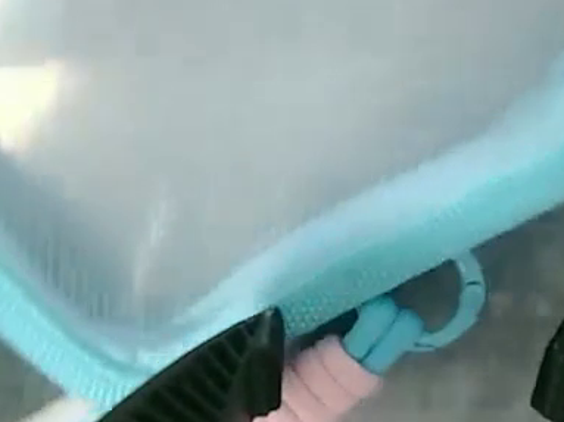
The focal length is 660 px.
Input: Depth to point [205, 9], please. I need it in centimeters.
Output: 12.0 cm
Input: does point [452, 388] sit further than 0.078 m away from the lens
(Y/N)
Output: Y
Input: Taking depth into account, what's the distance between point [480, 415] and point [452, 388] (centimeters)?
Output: 0.8 cm
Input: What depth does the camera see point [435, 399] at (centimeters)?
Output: 13.2 cm
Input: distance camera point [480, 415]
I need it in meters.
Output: 0.132 m
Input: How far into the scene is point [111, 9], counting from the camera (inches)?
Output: 4.8 in
